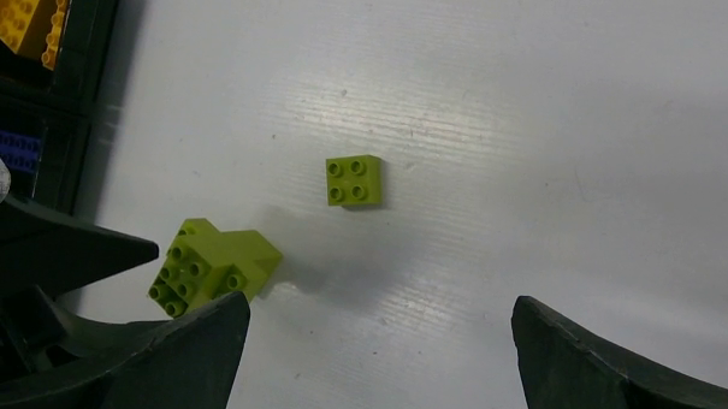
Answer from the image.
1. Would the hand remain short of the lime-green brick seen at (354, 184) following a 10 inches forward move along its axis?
No.
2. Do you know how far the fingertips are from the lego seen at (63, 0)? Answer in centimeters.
41.7 centimeters.
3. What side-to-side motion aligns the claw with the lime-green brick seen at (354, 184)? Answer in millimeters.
Left: 22 millimeters.
